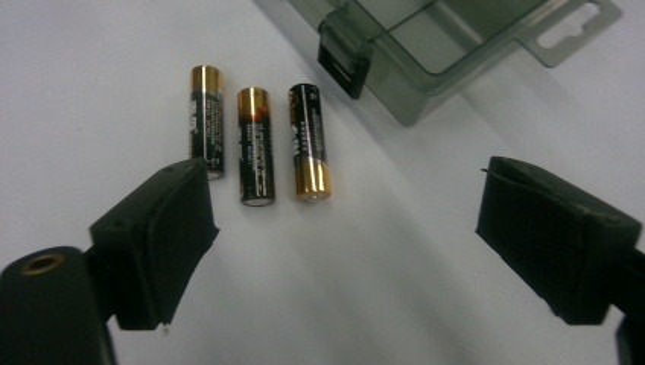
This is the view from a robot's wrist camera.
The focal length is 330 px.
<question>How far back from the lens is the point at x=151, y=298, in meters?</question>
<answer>0.066 m or so.</answer>
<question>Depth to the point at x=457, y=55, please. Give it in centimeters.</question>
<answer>Somewhere near 15.8 cm.</answer>
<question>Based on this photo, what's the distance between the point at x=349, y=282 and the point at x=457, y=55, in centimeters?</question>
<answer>The distance is about 11.8 cm.</answer>
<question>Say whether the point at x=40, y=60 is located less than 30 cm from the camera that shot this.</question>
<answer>yes</answer>
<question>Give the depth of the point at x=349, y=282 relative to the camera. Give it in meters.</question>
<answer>It's about 0.127 m away.</answer>
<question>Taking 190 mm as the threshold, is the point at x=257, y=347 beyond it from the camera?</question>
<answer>no</answer>
